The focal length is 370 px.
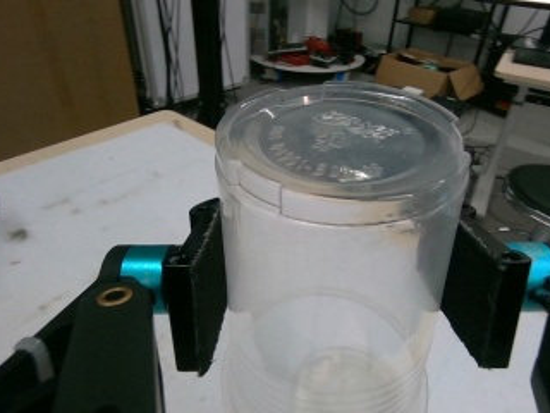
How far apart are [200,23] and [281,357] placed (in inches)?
61.80

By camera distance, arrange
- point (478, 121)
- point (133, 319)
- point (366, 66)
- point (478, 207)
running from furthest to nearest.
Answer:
point (366, 66)
point (478, 121)
point (478, 207)
point (133, 319)

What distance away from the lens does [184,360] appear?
0.080m

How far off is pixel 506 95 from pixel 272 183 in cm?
311.1

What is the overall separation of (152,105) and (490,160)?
5.946ft

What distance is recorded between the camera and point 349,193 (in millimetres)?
64

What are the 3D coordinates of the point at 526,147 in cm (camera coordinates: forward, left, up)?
(220.1, -153.1, 36.1)

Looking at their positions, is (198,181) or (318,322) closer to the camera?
(318,322)

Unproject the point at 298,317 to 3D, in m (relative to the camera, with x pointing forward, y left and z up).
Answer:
(0.077, -0.005, -0.023)

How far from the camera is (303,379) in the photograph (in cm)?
8.4

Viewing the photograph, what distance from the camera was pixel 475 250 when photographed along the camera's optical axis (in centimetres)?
8.0

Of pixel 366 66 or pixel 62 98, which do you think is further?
pixel 366 66

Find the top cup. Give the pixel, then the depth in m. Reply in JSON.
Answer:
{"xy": [342, 214], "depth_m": 0.064}

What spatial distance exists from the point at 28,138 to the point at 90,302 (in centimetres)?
210.7

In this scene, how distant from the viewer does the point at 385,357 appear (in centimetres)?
8.1

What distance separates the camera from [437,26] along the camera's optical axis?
9.285ft

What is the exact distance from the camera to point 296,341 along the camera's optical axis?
80mm

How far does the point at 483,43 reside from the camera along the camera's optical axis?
8.911 feet
